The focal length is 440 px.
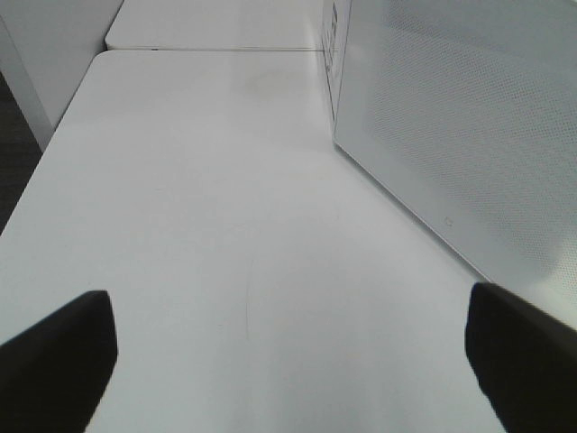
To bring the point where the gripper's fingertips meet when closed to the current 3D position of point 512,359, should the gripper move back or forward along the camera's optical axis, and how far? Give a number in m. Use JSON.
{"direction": "back", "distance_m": 0.021}

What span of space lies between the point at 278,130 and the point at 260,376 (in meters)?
0.33

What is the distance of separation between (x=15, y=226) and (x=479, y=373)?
0.49 metres

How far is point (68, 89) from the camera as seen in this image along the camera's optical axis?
631 millimetres

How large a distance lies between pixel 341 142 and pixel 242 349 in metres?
0.28

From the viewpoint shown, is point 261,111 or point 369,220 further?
point 261,111

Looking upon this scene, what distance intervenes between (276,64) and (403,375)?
0.50 metres

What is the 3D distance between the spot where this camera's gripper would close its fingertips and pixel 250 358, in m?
0.28

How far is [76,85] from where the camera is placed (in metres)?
0.66

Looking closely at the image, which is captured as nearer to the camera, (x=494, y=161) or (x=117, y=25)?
(x=494, y=161)

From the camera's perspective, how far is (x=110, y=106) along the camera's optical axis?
2.042 feet

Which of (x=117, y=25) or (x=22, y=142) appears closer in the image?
(x=117, y=25)

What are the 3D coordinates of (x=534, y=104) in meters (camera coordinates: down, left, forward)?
(-0.065, -0.175, 0.317)

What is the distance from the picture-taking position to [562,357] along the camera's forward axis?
0.274ft

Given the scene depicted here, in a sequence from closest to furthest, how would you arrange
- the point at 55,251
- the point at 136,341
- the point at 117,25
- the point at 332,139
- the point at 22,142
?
1. the point at 136,341
2. the point at 55,251
3. the point at 332,139
4. the point at 117,25
5. the point at 22,142

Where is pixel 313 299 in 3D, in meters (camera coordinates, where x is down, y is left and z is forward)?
(0.095, -0.025, 0.415)

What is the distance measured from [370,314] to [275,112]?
0.32 metres

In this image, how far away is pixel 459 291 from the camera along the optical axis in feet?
1.39

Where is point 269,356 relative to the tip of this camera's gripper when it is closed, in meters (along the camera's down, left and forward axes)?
(0.103, 0.015, 0.256)

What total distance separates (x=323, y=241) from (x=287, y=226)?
0.138 ft

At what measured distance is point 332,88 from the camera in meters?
0.60

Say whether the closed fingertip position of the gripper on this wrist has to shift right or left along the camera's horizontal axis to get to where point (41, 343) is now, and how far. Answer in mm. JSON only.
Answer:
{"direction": "left", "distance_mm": 49}

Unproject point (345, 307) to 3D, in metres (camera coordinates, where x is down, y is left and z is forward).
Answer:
(0.101, -0.054, 0.410)

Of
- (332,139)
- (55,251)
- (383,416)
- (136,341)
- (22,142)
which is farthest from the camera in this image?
(22,142)

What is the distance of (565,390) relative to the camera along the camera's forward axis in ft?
0.27

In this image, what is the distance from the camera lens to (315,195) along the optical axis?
50.8cm

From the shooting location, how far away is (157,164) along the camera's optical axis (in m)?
0.54
